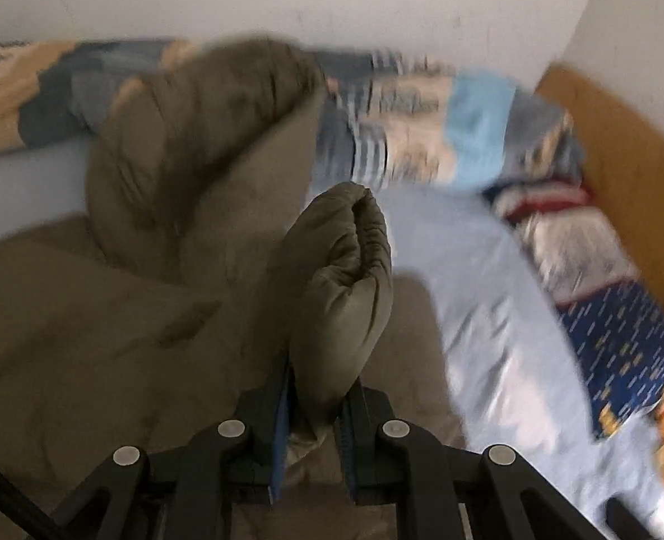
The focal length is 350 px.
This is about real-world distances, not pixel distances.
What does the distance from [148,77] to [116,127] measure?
206 millimetres

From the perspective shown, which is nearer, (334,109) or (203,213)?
(203,213)

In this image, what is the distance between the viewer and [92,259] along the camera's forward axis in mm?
255

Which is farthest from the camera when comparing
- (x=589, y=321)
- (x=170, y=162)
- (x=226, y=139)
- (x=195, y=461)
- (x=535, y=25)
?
(x=535, y=25)

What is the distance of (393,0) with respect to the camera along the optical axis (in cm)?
69.6

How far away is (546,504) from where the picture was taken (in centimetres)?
4.8

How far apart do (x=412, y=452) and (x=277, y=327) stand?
0.075m

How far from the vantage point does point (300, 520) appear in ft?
0.567

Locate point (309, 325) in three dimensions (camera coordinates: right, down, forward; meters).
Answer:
(-0.006, 0.015, 0.090)

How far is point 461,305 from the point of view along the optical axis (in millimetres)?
424

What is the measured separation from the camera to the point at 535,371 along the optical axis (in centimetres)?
36.8

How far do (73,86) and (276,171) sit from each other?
0.361 m

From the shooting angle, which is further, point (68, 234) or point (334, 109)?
point (334, 109)

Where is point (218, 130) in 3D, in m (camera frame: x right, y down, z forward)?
(-0.137, -0.170, 0.382)

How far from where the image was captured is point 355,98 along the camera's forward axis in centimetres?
54.8

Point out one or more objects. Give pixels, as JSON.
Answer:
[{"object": "olive-brown puffer jacket", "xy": [55, 346]}]

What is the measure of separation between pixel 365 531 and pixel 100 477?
187 millimetres

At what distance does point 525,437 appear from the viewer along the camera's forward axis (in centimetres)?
29.4
